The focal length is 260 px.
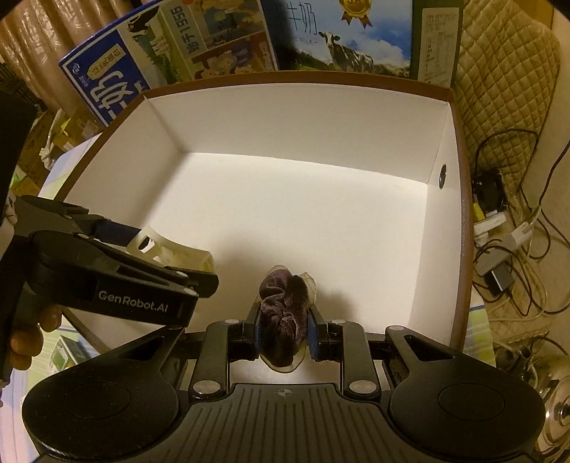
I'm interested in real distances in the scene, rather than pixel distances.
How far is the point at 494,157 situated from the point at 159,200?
70.6 cm

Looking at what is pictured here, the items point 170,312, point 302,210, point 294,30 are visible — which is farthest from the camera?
point 294,30

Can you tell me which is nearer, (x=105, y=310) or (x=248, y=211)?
(x=105, y=310)

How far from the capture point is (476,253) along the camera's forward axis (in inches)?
19.52

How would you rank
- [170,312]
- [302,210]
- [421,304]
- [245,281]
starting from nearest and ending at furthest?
[170,312] → [421,304] → [245,281] → [302,210]

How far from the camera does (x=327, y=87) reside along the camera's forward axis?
0.193 m

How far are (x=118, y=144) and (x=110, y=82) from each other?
10.7 centimetres

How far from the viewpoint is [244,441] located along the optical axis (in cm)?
4.1

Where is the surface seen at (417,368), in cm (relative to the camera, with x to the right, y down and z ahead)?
(3.6, 3.3, 6.1)

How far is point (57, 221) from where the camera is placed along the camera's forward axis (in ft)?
0.392

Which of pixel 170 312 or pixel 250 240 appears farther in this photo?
pixel 250 240

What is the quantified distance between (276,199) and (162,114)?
7.59 inches

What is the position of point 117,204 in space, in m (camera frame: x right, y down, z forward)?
(-0.206, -0.052, 0.279)

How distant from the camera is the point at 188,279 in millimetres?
147

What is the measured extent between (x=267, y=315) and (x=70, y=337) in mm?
316

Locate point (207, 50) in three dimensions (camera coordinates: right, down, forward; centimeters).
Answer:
(-10.5, -26.7, 27.8)

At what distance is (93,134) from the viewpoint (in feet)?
2.921

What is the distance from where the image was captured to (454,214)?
13.2cm

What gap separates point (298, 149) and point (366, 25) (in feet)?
0.546

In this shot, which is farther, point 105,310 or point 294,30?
point 294,30

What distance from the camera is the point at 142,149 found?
29.4 centimetres

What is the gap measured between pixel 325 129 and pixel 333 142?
0.69 inches

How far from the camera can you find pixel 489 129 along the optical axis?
41.5cm
